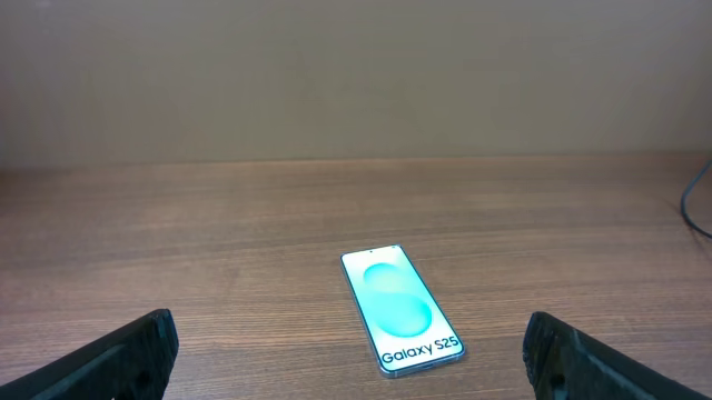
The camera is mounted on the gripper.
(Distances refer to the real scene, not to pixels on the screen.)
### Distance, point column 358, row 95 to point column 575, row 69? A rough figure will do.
358 millimetres

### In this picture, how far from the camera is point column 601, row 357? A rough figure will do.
69 millimetres

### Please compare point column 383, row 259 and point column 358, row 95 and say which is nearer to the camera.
Point column 383, row 259

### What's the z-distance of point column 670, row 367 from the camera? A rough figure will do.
276 millimetres

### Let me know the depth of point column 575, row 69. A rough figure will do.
585 millimetres

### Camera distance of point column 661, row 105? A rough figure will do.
631 millimetres

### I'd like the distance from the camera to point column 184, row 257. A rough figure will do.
388 millimetres

